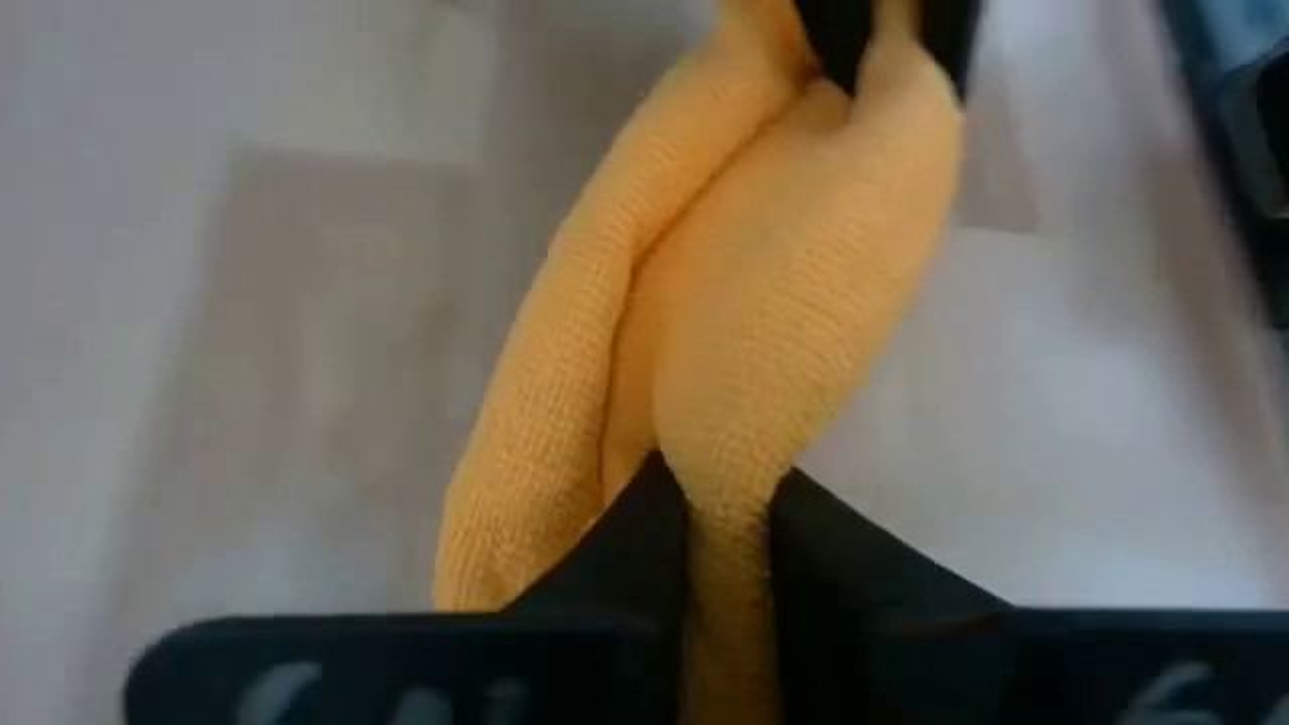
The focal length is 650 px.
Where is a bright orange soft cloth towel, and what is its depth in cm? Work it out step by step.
Position in the image: (746, 242)
Edges: (540, 271), (860, 381)
Span in the image = √((860 − 540)² + (381 − 271)²) = 338 px
True span ≈ 5.2 cm
Depth = focal length × true span / span in the image = 650 × 5.2 / 338 = 10.0 cm
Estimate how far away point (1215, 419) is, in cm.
12.4
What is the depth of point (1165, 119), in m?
0.146
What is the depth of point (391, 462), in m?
0.101
